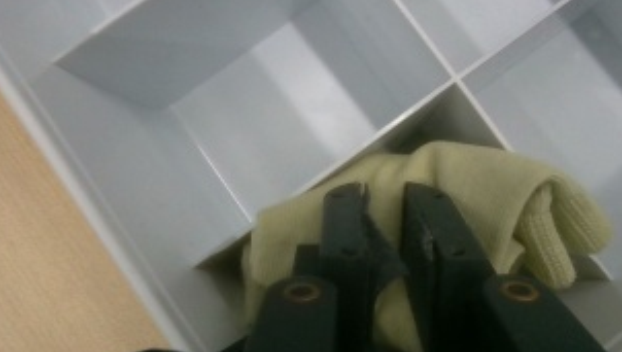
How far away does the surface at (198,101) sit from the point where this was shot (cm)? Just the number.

16.8

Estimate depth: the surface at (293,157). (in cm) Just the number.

16.3

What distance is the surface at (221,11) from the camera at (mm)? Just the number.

139

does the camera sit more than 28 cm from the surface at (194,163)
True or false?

false

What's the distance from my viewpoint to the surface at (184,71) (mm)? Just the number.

154

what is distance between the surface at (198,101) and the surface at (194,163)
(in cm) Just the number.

2.4

